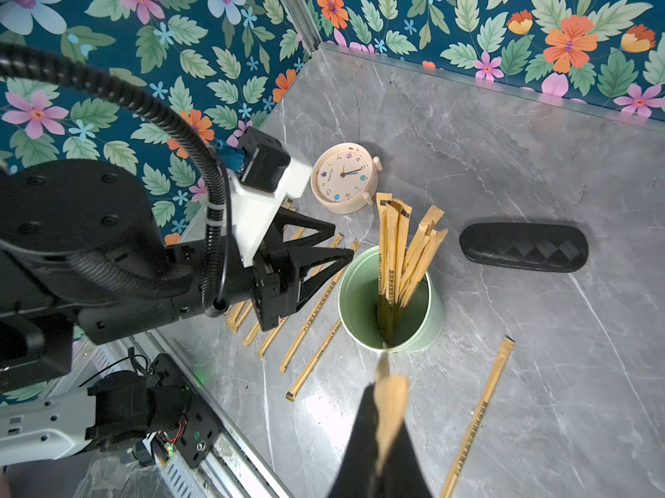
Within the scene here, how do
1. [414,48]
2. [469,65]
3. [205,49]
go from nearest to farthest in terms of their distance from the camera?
[469,65] < [414,48] < [205,49]

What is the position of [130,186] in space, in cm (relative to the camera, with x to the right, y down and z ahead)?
(-11.2, -3.3, 17.4)

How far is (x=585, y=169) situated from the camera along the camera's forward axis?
0.378 meters

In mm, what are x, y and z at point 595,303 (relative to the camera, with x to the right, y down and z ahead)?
(349, 69, 327)

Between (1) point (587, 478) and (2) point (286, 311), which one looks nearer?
(2) point (286, 311)

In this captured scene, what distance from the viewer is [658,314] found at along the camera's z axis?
0.296 metres

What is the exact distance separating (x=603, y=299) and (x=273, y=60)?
828 millimetres

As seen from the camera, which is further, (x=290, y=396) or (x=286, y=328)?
(x=286, y=328)

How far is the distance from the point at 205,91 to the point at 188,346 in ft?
1.660

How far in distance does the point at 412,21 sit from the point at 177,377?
2.473ft

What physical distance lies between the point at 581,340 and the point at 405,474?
40.7 centimetres

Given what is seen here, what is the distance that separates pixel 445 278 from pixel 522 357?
14.1 cm

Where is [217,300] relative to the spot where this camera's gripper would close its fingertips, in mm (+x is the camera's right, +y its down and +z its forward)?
(-99, -12, 134)

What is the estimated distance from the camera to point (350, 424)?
0.080 metres

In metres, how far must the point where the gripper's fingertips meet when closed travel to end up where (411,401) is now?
0.345

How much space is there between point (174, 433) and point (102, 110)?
545 mm

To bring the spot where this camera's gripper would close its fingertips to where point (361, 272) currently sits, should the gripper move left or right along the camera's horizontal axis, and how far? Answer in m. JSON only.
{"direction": "right", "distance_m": 0.025}

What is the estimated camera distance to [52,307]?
17.8 cm

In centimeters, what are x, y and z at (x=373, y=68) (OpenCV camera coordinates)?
(9.8, -38.6, 62.5)

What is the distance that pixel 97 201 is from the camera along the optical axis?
0.541ft

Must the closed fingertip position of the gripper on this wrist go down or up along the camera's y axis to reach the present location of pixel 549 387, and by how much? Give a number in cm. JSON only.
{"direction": "down", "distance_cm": 11.7}

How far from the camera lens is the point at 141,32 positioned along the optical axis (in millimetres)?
551

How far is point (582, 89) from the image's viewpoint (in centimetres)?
39.1

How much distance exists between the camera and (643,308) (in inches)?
11.96

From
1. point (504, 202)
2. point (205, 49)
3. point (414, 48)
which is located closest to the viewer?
point (504, 202)

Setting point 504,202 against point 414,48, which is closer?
point 504,202

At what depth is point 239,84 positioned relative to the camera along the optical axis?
27.66 inches
